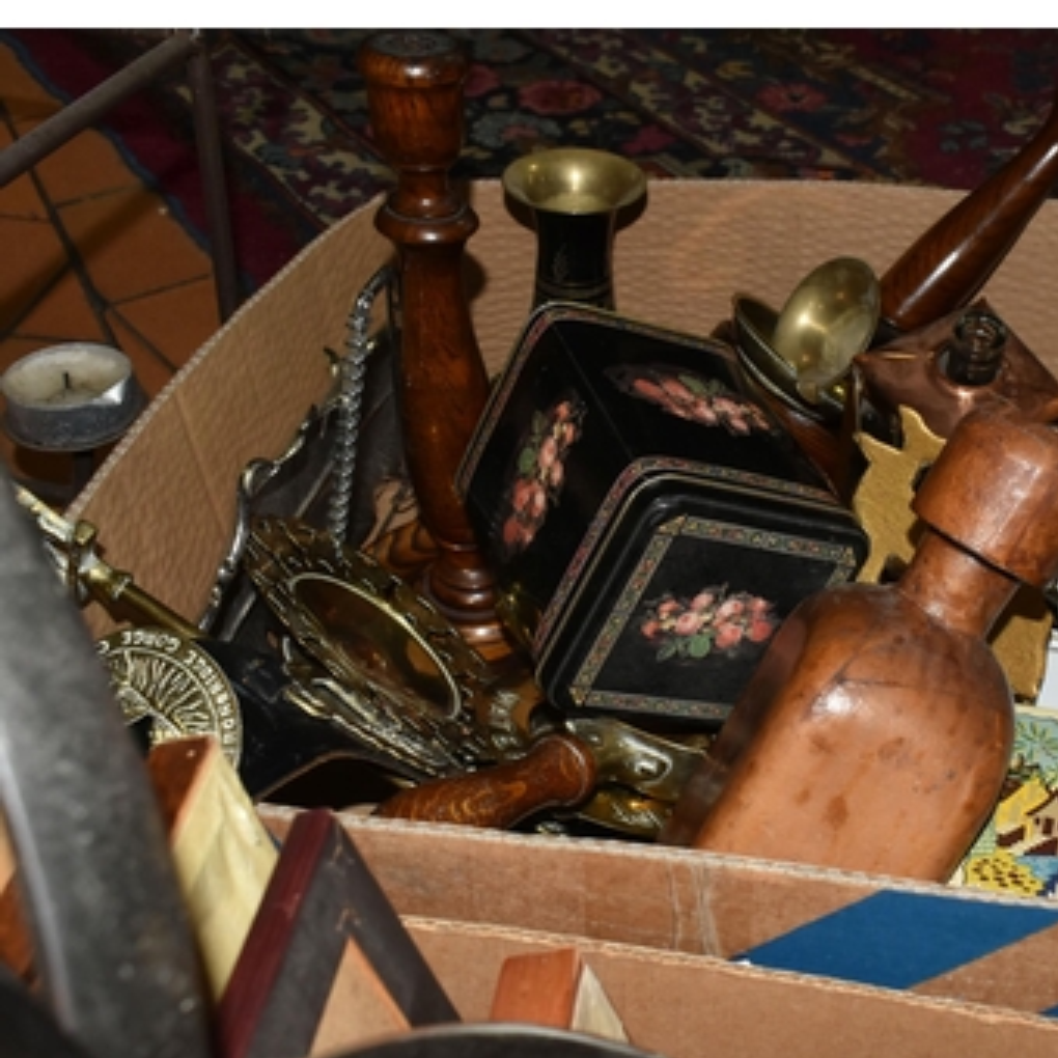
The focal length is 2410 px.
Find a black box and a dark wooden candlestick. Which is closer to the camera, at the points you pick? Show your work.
Black box: pixel (645, 514), depth: about 97.5 cm
Dark wooden candlestick: pixel (434, 312), depth: about 111.4 cm
Compare the depths: 97.5 < 111.4
Closer: black box
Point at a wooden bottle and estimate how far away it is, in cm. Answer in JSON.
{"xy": [900, 676], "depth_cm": 88.8}
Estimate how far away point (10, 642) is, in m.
0.571
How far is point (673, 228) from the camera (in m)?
1.277
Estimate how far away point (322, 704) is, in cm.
98.9
